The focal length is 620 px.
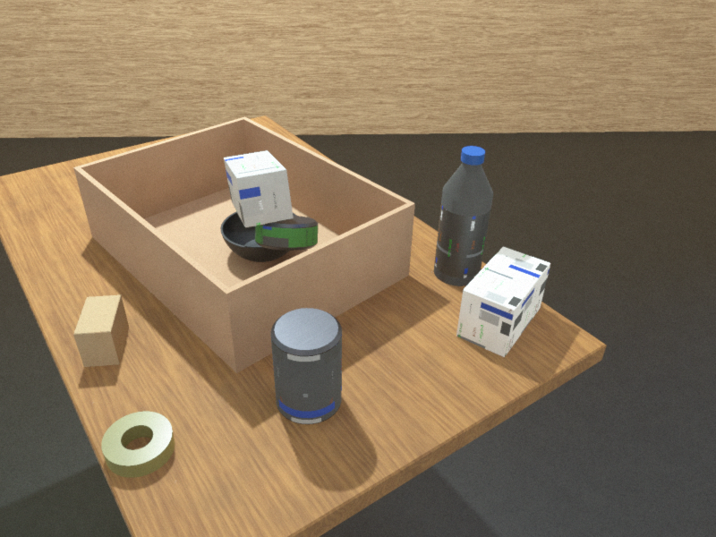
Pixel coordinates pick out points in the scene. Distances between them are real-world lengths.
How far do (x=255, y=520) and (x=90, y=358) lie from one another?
0.298 meters

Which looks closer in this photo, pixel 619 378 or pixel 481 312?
pixel 481 312

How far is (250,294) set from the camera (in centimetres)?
70.1

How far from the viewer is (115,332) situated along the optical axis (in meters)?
0.739

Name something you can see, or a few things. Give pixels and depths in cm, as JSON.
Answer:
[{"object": "can", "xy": [288, 234], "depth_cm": 81.1}, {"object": "box", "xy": [502, 301], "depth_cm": 74.4}]

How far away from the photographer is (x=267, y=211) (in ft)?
2.645

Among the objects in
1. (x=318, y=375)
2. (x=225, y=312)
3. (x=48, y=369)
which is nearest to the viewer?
(x=318, y=375)

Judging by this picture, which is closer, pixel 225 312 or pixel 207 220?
pixel 225 312

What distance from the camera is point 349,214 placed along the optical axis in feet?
3.119

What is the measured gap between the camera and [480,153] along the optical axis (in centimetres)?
80.3

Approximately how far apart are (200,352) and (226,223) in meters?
0.237

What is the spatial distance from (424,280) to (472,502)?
0.802 m

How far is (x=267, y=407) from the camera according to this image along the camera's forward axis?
2.302ft

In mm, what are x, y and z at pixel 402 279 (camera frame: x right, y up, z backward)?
(64, -16, -904)

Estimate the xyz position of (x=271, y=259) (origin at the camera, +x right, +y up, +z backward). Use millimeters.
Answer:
(-126, 12, -909)

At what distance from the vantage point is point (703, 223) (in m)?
2.549

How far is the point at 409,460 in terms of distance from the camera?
25.49 inches

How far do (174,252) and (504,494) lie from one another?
1097 millimetres
